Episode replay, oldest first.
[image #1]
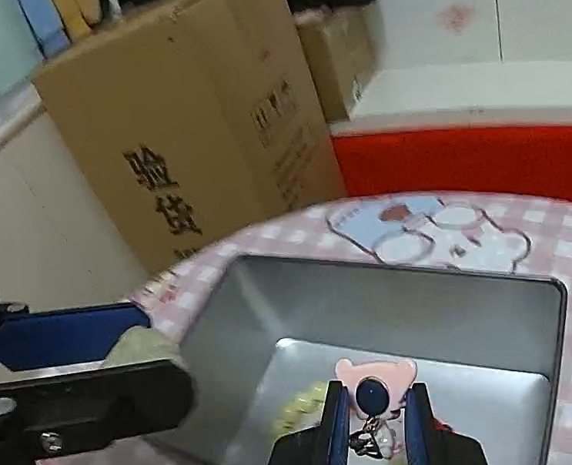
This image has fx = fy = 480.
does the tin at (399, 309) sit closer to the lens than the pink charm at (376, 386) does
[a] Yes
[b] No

[b] No

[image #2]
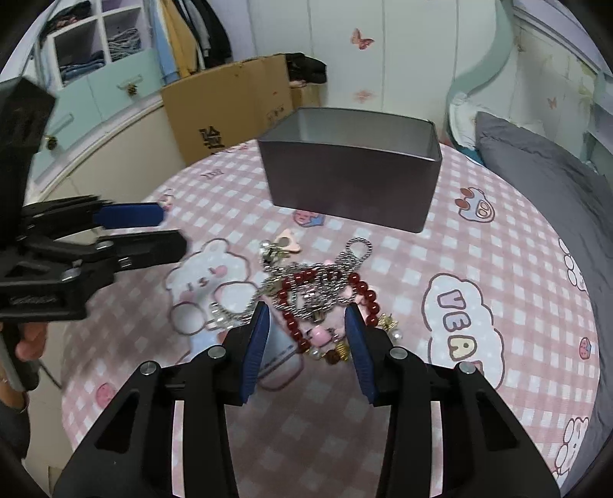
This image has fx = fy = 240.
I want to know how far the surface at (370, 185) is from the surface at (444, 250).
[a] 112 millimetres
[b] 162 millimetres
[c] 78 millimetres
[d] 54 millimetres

[c] 78 millimetres

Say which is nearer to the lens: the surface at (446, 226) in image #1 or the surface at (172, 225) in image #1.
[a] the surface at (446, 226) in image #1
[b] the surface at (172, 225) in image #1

[a] the surface at (446, 226) in image #1

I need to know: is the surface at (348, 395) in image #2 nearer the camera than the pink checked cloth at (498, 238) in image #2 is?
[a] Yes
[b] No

[a] Yes

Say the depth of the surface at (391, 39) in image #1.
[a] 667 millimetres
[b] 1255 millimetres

[b] 1255 millimetres

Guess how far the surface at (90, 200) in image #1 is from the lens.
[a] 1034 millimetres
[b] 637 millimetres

[a] 1034 millimetres

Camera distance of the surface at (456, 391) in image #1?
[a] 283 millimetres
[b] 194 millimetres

[b] 194 millimetres

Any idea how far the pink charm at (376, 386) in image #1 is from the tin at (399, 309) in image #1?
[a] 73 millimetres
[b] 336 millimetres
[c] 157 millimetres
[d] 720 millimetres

[a] 73 millimetres

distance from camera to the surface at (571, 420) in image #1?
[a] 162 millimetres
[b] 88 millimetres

[a] 162 millimetres

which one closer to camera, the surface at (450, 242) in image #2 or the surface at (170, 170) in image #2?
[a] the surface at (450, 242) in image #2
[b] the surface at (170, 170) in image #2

[a] the surface at (450, 242) in image #2

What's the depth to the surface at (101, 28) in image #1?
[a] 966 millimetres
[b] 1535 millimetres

[a] 966 millimetres

